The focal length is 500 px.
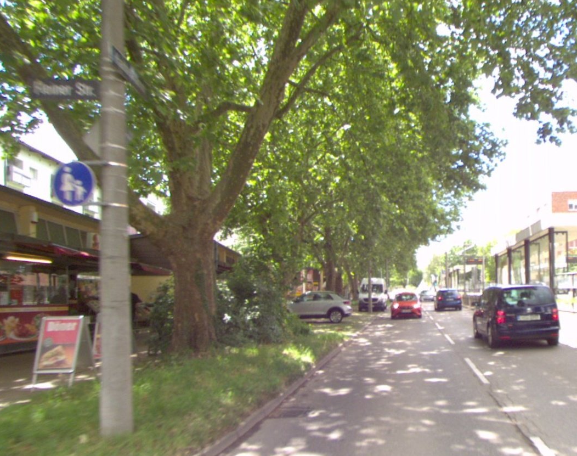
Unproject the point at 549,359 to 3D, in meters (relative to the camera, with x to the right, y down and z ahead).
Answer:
(5.93, 2.94, 10.08)

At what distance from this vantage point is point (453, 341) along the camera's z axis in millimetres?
15091

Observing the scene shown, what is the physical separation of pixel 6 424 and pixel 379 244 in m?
23.2

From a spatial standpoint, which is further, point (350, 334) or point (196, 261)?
point (350, 334)

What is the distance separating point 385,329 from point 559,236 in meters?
8.16

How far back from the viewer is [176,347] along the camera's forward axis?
1052cm

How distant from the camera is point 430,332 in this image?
61.9 feet

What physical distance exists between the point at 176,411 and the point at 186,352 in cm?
453

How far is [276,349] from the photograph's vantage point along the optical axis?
12.5 metres

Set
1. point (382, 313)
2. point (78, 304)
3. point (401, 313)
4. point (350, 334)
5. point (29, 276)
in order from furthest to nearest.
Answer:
point (382, 313)
point (401, 313)
point (350, 334)
point (78, 304)
point (29, 276)

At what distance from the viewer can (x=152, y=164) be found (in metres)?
7.33

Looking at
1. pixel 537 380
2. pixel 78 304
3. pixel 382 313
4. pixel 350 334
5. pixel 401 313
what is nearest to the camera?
pixel 537 380

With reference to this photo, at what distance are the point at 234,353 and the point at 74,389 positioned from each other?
2.88 metres

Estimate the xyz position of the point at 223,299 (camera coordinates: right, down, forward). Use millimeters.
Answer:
(-1245, 1586, 11279)

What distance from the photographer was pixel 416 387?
27.1 ft

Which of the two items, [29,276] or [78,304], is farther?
[78,304]

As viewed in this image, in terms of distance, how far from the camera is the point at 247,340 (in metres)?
11.3

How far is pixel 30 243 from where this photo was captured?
13.4 meters

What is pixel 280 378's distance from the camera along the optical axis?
8230 mm

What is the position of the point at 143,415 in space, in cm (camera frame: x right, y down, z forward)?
(-157, 216, 603)

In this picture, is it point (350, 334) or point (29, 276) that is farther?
point (350, 334)

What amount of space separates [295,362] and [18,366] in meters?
6.48

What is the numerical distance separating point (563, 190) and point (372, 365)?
69.0m
